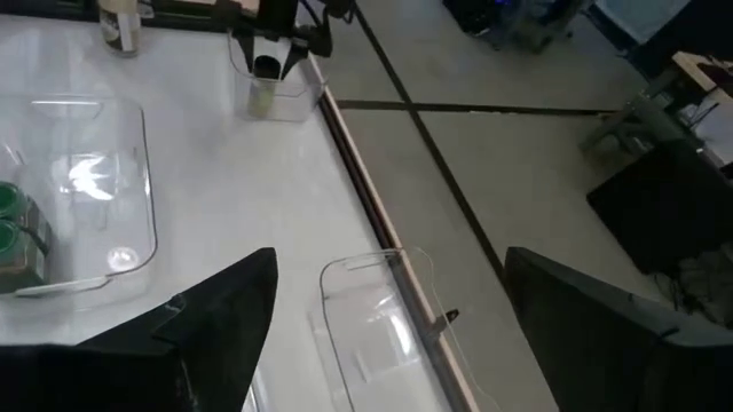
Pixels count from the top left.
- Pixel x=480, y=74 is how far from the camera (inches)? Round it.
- It's about 112 in away.
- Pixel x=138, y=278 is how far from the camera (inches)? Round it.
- It's about 19 in away.
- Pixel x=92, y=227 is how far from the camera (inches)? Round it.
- It's about 20 in away.
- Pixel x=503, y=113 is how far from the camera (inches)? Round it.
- It's about 104 in away.
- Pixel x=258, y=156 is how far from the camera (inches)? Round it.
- It's about 26 in away.
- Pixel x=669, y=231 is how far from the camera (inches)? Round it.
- It's about 80 in away.
